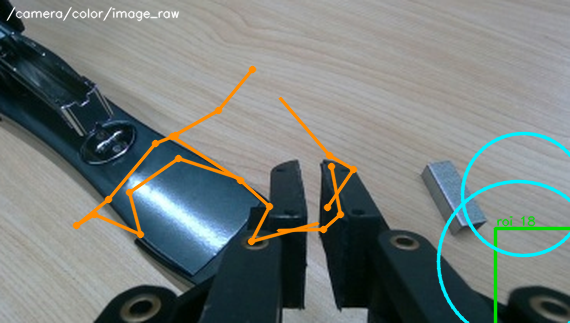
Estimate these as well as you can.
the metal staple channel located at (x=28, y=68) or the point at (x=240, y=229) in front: the point at (x=240, y=229)
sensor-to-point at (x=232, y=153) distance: 7.2 inches
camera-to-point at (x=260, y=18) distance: 10.3 inches
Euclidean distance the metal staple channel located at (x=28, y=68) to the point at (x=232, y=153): 4.2 inches
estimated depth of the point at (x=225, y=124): 7.7 inches
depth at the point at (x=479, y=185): 6.7 inches
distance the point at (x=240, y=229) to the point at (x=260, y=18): 7.3 inches
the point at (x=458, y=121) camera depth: 7.7 inches
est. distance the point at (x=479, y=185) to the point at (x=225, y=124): 5.5 inches
